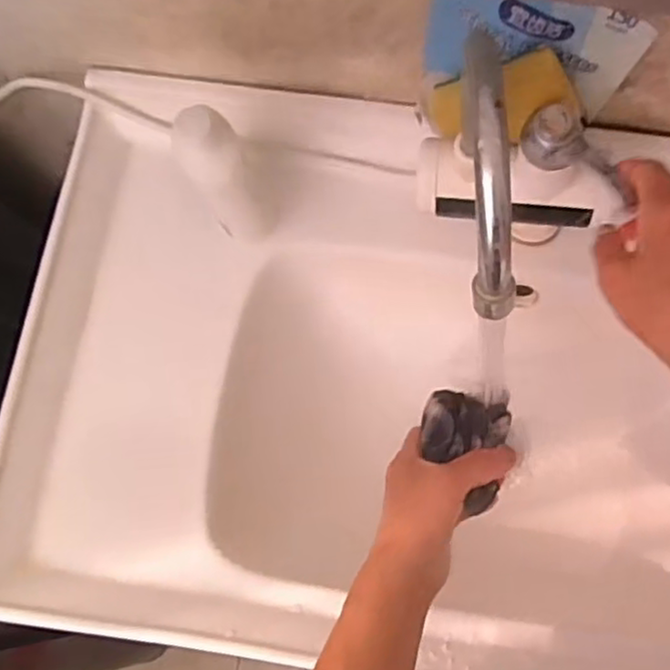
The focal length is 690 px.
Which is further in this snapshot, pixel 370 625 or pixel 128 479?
pixel 128 479

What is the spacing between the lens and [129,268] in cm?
64.1

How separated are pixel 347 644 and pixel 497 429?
0.18m

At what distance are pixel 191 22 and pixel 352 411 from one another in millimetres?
334

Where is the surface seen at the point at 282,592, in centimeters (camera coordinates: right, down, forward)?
(-3.9, 20.4, 53.7)

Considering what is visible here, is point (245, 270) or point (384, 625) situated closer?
point (384, 625)

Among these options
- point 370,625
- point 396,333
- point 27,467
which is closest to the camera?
point 370,625

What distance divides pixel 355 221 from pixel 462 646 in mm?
365

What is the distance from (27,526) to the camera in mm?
576

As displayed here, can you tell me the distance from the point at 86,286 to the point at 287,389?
186 mm

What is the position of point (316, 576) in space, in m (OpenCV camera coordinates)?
(-0.013, 0.210, 0.586)

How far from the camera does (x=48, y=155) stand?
79.3 centimetres

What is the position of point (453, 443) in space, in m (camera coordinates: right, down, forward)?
(0.082, 0.075, 0.457)

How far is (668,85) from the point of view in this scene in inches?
20.01

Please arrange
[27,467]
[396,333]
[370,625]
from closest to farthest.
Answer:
[370,625] < [27,467] < [396,333]

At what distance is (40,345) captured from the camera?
1.999 ft

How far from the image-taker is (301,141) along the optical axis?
61.4cm

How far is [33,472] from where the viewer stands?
589mm

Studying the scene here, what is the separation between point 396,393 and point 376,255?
0.13 meters

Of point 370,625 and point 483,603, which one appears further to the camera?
point 483,603

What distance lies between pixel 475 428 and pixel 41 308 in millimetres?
372

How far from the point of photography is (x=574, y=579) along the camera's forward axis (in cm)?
58.9

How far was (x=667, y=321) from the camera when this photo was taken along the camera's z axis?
353 millimetres
